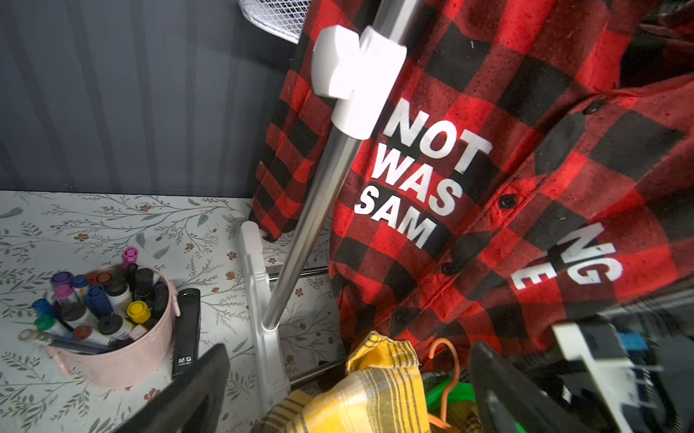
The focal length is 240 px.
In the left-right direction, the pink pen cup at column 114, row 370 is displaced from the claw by 0.241 meters left.
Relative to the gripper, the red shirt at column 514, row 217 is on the right.
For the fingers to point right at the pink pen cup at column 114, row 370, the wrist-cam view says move down.
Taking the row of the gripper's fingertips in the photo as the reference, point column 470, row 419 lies below it.
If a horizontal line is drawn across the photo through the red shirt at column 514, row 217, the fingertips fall below it.
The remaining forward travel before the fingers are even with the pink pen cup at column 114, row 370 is 0.095 meters.
